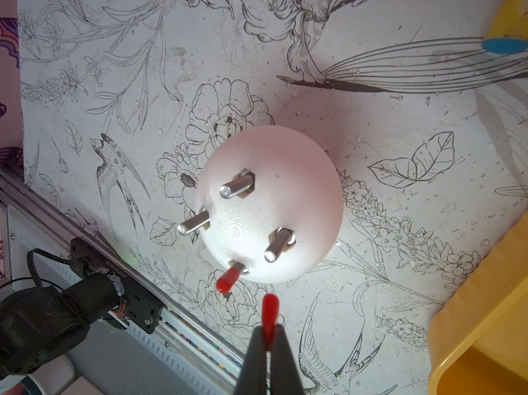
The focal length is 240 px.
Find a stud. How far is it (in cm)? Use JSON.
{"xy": [237, 184], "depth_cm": 13.5}
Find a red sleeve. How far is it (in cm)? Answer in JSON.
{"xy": [228, 281], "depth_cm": 14.5}
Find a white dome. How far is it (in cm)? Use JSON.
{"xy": [270, 203], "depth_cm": 14.0}
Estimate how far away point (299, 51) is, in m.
0.21
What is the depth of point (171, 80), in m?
0.27
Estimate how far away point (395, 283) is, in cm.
23.9
